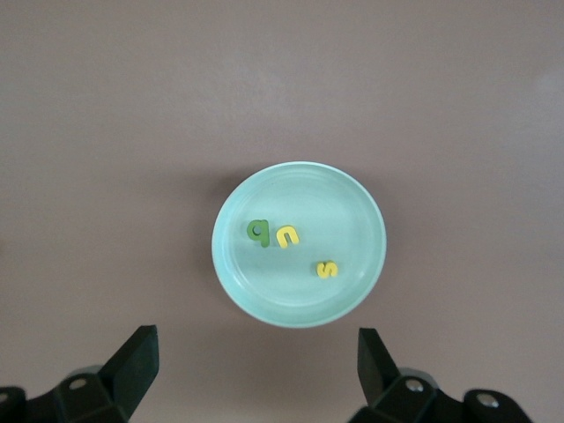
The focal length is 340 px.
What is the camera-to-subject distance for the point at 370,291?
430 mm

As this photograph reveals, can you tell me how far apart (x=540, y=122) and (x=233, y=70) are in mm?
357

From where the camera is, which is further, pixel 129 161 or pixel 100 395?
pixel 129 161

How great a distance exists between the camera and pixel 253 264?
1.344ft

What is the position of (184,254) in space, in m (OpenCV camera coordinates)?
(-0.120, 0.050, 0.411)

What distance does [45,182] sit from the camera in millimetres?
386

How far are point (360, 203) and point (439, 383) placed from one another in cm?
28.4

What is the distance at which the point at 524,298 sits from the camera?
1.445 feet

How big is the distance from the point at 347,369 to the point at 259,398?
0.410 ft

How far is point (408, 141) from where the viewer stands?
1.284ft

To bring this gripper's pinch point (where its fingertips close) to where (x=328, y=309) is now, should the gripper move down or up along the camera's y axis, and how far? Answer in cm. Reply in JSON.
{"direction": "down", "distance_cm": 5.8}

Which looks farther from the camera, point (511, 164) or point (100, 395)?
point (511, 164)

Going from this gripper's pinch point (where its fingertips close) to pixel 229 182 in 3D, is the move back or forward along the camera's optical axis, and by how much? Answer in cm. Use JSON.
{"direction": "forward", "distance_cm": 23.0}

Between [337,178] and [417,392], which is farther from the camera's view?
[337,178]

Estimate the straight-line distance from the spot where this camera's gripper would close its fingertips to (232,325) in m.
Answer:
0.29

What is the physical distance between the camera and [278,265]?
0.41 m

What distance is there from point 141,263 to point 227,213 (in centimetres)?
12.9

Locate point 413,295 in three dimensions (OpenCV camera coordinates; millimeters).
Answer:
(165, 106, 433)

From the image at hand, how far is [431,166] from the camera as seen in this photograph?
0.40 meters

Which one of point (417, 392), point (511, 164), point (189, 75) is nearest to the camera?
point (417, 392)

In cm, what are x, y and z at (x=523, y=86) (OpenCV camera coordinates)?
(27.1, -14.3, 38.3)

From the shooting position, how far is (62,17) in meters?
0.35

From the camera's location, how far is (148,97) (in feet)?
1.22

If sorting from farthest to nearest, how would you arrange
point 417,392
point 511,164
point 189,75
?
point 511,164 → point 189,75 → point 417,392

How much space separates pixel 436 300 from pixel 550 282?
150 mm

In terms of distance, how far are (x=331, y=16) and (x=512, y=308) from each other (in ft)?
1.40

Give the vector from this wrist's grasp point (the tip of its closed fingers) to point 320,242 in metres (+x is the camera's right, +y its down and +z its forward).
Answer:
(0.054, -0.024, 0.245)
